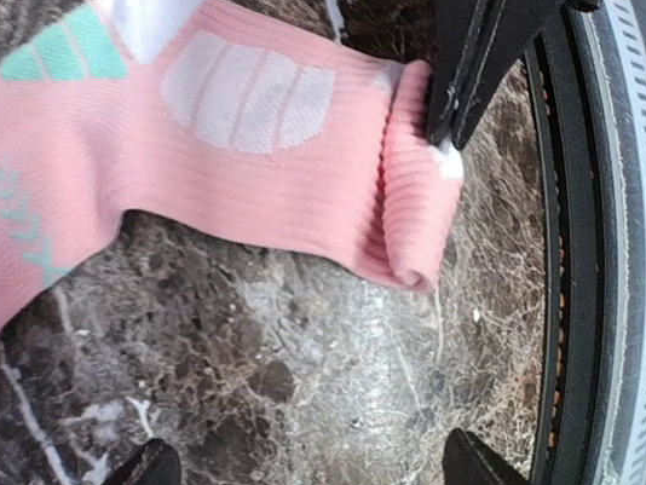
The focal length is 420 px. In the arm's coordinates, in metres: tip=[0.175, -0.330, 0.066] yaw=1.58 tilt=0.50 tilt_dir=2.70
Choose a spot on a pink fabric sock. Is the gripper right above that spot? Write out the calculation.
Pink fabric sock: at (169, 102)
Where the gripper would land: (277, 390)
Offset right in the picture ≈ -0.037 m
Offset up in the picture ≈ 0.104 m
Picture right, in the arm's axes = (cos(yaw), sin(yaw)) = (cos(1.58), sin(1.58)) = (-0.009, 1.000)
Picture up, in the arm's axes = (-sin(yaw), cos(yaw)) = (-1.000, -0.009)
Move = offset right · picture right + offset up · picture up = -0.037 · (-0.009, 1.000) + 0.104 · (-1.000, -0.009) = (-0.104, -0.038) m
Target = tip + move = (0.175, -0.330) + (-0.104, -0.038) = (0.071, -0.368) m
Length of the move = √((-0.104)² + (-0.038)²) = 0.111 m
Lined up (within 0.02 m)? 0.111 ≥ 0.02, so no
